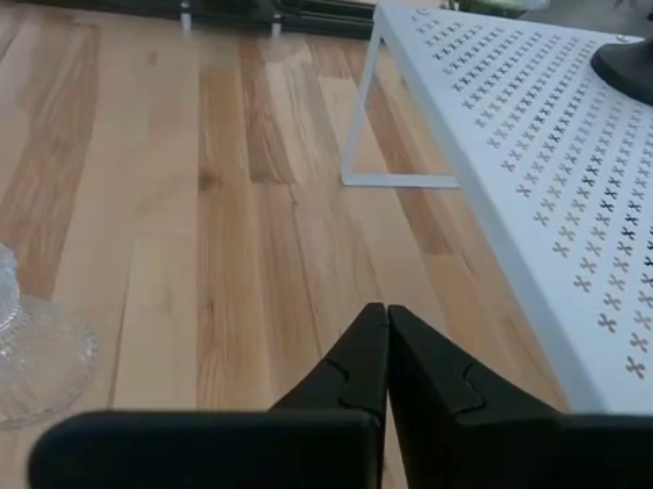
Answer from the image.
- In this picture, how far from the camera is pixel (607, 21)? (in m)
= 3.314
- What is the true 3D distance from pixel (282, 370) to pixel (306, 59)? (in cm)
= 39.8
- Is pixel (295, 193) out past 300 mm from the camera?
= yes
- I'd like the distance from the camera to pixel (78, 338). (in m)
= 0.268
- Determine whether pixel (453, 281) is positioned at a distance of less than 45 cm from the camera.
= yes
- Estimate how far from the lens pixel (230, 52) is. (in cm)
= 51.4
